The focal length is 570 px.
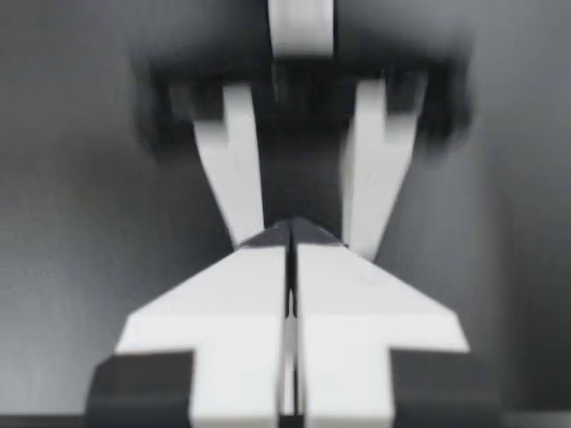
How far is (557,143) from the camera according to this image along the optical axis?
13.73 inches

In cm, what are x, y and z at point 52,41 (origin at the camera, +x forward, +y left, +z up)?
(40.0, 16.3, 12.8)

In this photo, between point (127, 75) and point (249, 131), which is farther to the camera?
point (127, 75)

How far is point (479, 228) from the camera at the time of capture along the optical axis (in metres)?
0.323

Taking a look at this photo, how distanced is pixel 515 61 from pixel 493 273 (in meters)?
0.155

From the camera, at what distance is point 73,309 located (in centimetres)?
30.7

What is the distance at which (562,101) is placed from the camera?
1.185ft

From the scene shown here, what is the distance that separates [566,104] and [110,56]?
0.303 m

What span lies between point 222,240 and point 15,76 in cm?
19.7

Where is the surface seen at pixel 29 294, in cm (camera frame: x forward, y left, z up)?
(31.3, 13.9, -4.0)

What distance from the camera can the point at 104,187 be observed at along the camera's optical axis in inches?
13.60

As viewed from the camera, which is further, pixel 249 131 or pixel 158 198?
pixel 158 198

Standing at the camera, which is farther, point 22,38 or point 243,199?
point 22,38

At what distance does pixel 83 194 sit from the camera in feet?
1.129

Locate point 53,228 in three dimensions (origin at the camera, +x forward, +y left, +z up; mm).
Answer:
(333, 134, -4)

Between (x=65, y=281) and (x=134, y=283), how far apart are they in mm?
40

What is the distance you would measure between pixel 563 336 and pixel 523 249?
0.169 feet

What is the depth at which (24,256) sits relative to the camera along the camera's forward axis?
325 mm

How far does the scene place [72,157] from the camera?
35.7cm

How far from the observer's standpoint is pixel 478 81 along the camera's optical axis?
372 millimetres

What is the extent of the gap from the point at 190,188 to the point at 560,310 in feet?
0.711
